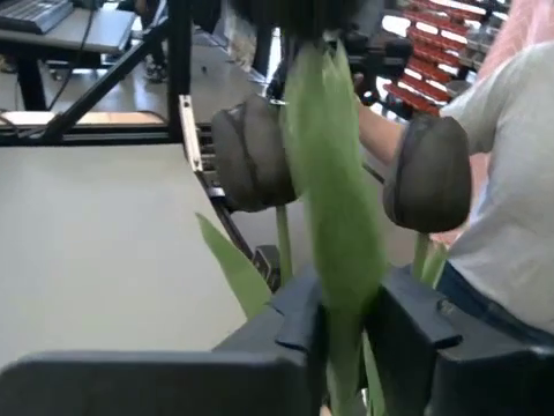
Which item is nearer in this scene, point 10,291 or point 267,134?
point 267,134

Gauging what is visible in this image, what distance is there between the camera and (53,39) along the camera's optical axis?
3.392 feet

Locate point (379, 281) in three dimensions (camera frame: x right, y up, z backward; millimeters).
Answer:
(23, -16, -82)

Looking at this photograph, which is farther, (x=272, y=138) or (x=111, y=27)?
(x=111, y=27)

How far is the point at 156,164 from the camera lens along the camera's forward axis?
0.70 m

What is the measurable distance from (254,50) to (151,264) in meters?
4.15

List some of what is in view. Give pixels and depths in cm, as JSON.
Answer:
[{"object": "green stem", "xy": [332, 220], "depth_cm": 7.7}]

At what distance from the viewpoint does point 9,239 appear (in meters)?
0.49

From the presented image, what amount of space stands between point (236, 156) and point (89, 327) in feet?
1.15

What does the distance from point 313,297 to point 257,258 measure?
1.345ft

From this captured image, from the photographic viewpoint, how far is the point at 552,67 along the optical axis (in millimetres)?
548

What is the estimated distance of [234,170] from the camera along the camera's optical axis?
0.460ft

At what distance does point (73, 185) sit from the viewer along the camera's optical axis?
0.60 meters

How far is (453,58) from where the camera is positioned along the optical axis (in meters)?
3.56

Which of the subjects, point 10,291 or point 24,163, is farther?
point 24,163

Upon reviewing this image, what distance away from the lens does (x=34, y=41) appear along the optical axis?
3.348ft

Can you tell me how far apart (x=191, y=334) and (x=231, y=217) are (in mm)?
240

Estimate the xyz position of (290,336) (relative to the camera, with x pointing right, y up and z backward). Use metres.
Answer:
(0.002, -0.021, -0.061)
